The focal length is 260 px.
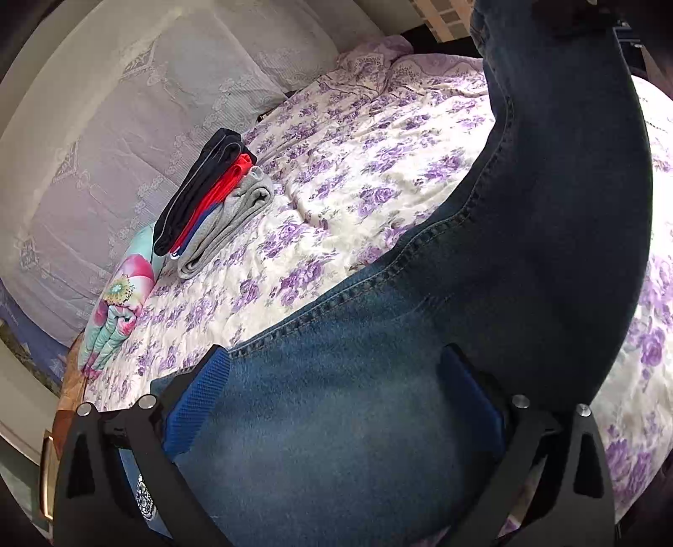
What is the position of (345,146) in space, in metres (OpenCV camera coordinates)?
(0.019, -0.217, 0.396)

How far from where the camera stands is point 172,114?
1.872ft

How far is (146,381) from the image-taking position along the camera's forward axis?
0.928 ft

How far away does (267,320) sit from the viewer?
0.658 ft

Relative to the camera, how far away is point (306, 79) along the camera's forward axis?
0.630 meters

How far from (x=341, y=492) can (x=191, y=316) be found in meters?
0.315

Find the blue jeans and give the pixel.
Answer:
[421, 358]

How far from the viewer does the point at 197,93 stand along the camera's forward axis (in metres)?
0.554

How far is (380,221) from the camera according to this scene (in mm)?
209

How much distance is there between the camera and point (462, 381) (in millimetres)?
84

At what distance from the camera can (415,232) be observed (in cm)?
14.2

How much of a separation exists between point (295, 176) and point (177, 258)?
266mm

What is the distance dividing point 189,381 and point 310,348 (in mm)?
68

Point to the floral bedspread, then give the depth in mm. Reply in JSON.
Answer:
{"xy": [358, 139], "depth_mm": 394}

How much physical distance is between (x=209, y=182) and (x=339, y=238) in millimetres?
303

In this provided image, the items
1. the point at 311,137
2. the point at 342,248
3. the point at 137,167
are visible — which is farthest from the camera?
the point at 137,167

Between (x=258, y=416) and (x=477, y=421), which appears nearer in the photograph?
(x=477, y=421)

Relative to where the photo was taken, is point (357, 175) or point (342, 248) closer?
point (342, 248)

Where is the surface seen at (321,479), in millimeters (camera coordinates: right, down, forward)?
(-5, 86, 85)
